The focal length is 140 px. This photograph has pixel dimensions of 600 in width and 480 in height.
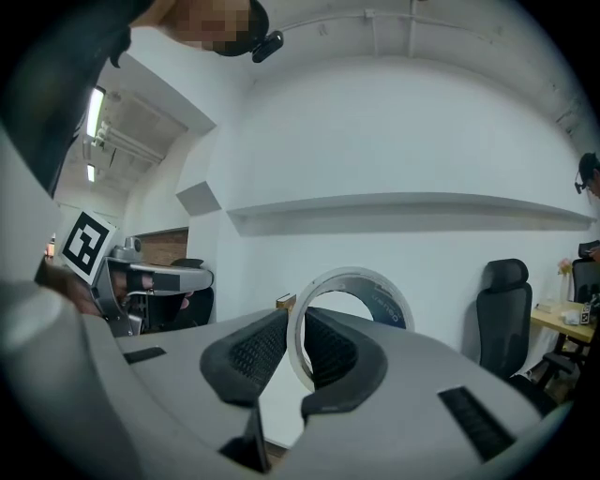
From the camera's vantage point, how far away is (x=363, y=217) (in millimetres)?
709

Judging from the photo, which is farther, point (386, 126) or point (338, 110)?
point (338, 110)

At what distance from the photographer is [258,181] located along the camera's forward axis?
77.4 cm

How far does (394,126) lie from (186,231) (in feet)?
5.997

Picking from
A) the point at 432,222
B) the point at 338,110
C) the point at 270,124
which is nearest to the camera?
the point at 432,222

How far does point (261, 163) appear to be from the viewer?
0.794 meters

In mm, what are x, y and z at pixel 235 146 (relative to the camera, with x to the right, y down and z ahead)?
(-475, -665, 882)

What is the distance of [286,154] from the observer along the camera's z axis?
74.5 centimetres

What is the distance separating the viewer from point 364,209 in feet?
2.333

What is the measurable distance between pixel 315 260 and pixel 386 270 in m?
0.373

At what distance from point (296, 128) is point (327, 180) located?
0.451m

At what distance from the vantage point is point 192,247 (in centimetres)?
84.5

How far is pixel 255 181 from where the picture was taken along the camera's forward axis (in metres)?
0.783

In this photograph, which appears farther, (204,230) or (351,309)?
(204,230)

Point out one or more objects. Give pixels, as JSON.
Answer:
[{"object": "tape roll", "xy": [389, 305]}]

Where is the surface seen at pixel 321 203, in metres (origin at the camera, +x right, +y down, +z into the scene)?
(0.104, -0.172, 0.710)

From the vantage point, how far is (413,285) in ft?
1.890

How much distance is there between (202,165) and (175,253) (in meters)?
1.095
